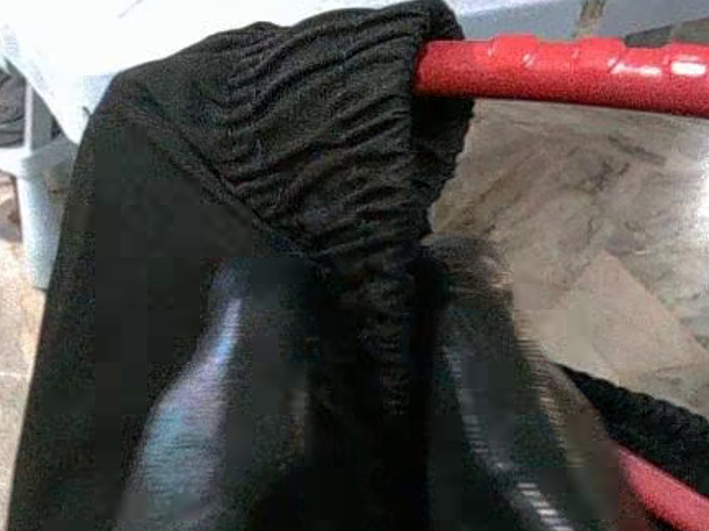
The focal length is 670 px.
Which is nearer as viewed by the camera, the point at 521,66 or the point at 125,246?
the point at 521,66

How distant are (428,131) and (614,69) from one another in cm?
2.6

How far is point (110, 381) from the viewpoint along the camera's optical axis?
0.107 metres

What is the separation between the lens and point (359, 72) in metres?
0.083

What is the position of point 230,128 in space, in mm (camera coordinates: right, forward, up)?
(-18, 93, 19)

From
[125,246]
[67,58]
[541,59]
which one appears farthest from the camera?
[67,58]

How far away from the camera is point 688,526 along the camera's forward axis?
4.25 inches

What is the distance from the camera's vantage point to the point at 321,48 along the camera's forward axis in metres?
0.085

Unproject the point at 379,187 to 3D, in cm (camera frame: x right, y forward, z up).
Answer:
(0.3, 8.2, 1.0)

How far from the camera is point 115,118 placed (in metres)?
0.102

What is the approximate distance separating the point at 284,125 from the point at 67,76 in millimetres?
269

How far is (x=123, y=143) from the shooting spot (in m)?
0.101

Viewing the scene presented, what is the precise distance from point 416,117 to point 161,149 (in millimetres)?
39

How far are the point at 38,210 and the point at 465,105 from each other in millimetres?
1158

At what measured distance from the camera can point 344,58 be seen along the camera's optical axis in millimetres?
83

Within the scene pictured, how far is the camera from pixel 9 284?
1.168 metres

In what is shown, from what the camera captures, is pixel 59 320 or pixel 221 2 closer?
pixel 59 320

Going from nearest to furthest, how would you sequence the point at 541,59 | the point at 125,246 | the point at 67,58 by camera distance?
1. the point at 541,59
2. the point at 125,246
3. the point at 67,58

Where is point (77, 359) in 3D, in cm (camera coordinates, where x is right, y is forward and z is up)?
(-4.6, 10.9, -1.6)

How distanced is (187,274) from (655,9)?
0.584 meters

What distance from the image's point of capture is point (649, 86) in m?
0.066

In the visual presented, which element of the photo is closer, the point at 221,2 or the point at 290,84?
the point at 290,84

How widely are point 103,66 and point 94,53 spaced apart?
0.78 inches
